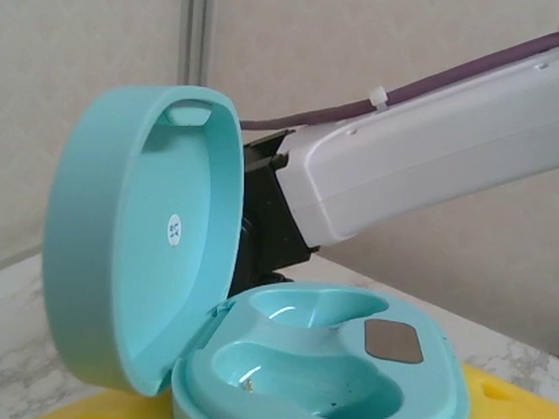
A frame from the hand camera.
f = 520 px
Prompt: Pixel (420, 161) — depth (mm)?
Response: About 256mm.

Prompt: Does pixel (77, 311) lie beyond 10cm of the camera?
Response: nope

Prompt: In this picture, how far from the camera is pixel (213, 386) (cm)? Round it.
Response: Pixel (213, 386) sits about 7cm away.

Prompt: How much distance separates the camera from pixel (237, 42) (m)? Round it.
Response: The camera is 0.82m from pixel (237, 42).

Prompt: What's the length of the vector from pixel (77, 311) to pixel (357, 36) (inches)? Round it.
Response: Straight line: 28in.

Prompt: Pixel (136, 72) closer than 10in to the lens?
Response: nope

